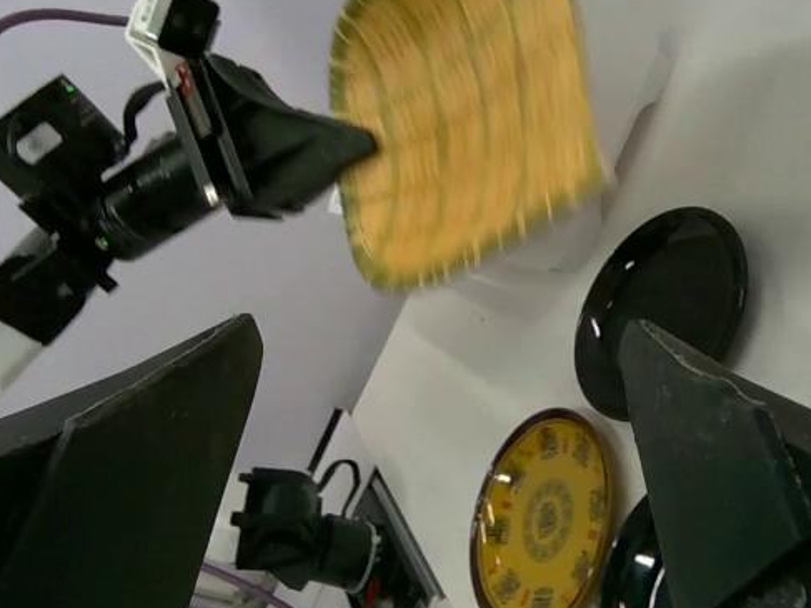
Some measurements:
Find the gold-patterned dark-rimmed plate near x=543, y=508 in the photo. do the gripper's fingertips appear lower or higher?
higher
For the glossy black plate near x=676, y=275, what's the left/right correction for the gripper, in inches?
6 to the right
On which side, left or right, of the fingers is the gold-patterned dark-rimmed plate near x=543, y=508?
right
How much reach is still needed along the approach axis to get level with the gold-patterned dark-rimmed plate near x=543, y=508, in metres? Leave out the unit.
0.07
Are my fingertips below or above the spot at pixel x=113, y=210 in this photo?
below
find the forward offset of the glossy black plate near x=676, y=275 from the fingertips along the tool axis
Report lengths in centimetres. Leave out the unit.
19
